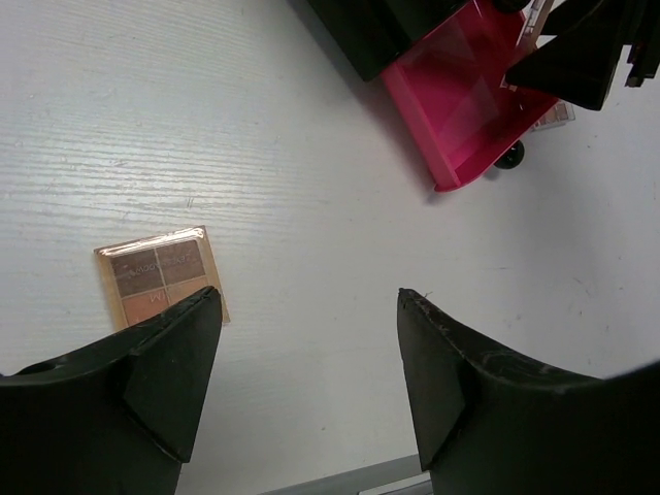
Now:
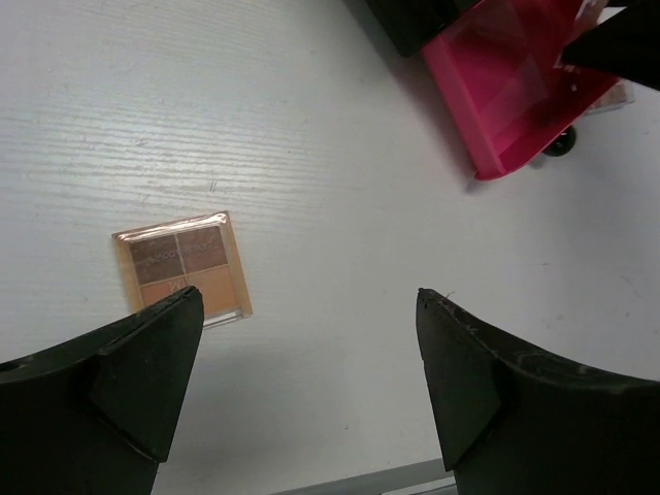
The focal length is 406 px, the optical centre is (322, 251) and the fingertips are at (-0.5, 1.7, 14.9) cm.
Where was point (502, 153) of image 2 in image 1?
[459, 166]
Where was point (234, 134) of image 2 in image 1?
[209, 154]
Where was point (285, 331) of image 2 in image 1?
[262, 338]
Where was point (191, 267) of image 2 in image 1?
[170, 279]
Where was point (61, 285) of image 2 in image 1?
[44, 299]
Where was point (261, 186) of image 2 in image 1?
[235, 201]
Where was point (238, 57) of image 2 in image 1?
[211, 82]
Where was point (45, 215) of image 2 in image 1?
[29, 233]
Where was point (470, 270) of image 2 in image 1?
[435, 276]
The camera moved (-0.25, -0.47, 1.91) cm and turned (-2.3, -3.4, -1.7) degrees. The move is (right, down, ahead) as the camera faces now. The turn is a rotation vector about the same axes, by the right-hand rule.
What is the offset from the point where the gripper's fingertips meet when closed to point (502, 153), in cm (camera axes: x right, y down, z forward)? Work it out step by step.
Match in image 1: (459, 166)
Lens distortion: small, but the point shifts too little to triangulate reliably
Depth ≈ 33.6 cm
Right of the camera ≈ 15.1 cm
Down from the camera ≈ -8.2 cm
Offset = (right, down, depth) − fingertips = (15.1, -8.2, 33.6) − (-0.5, 1.7, 14.9) = (15.6, -9.9, 18.7) cm
If I closed now, would that point be between the fingertips? no
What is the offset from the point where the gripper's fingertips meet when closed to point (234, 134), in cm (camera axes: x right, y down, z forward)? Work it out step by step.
Match in image 1: (209, 154)
Lens distortion: small
With the camera's turn undone = (209, 154) rotated by (2.3, 3.4, 1.7) degrees = (237, 135)
Parallax in x = 237 − 234 = 3 px, too small to triangulate
Depth ≈ 26.2 cm
Right of the camera = (x − centre x) × depth ÷ focal length = (234 − 322) × 26.2 ÷ 406 = -5.7 cm
Down from the camera = (y − centre y) × depth ÷ focal length = (134 − 251) × 26.2 ÷ 406 = -7.6 cm
Offset = (right, down, depth) − fingertips = (-5.7, -7.6, 26.2) − (-0.5, 1.7, 14.9) = (-5.2, -9.3, 11.3) cm
If I closed now, would that point be between the fingertips? no
